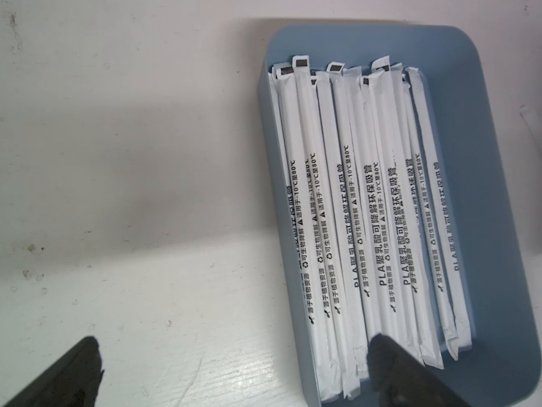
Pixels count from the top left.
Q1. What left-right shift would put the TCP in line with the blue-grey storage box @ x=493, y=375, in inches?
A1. Best guess: 7.9 inches to the right.

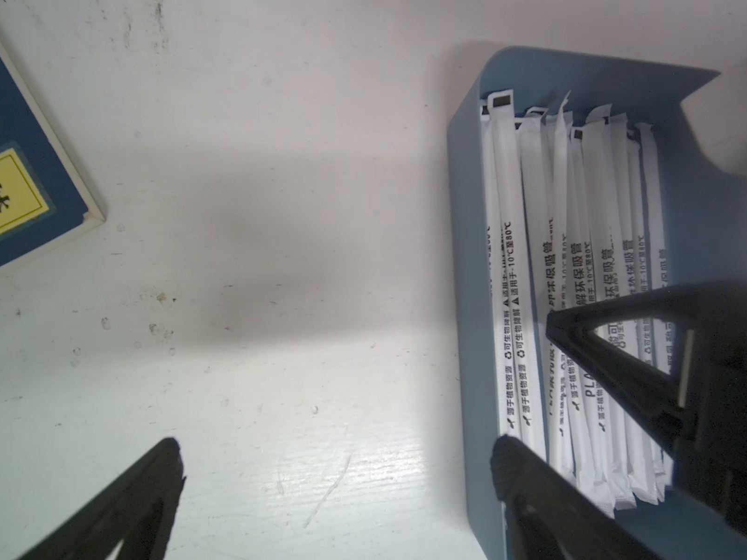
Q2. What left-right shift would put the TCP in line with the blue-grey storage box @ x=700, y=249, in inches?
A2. Best guess: 9.5 inches to the right.

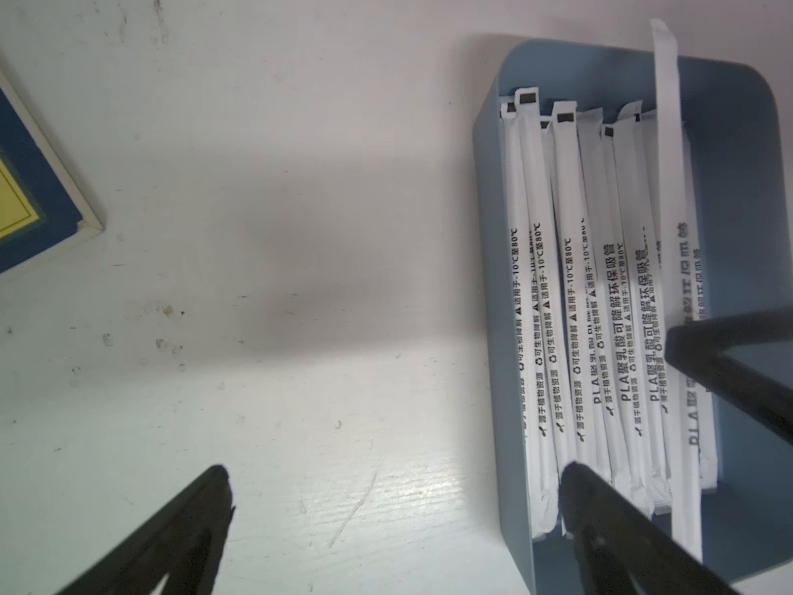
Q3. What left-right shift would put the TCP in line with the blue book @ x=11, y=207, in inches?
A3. Best guess: 6.5 inches to the left.

